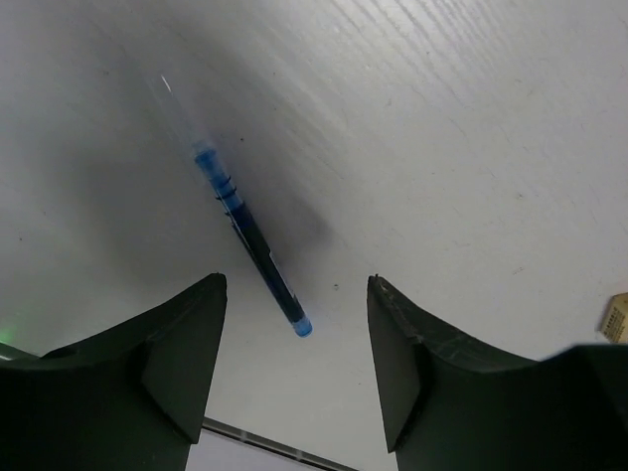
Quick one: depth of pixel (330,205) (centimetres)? 17.1
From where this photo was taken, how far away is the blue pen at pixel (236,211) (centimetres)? 16.4
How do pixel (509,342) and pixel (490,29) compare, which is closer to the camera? pixel (490,29)
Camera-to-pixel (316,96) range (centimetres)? 14.4
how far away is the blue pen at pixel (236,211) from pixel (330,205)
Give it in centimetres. 4.0
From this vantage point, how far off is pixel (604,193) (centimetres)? 18.6
